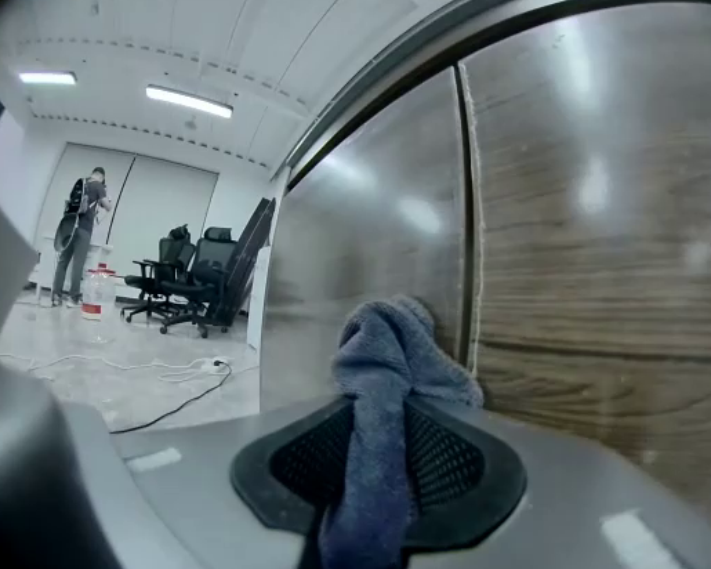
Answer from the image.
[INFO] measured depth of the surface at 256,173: 3.4 meters
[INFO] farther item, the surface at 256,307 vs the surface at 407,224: the surface at 256,307
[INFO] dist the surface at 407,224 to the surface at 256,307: 1.7 meters
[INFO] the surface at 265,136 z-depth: 2.7 meters
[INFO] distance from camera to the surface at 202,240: 2.0 meters
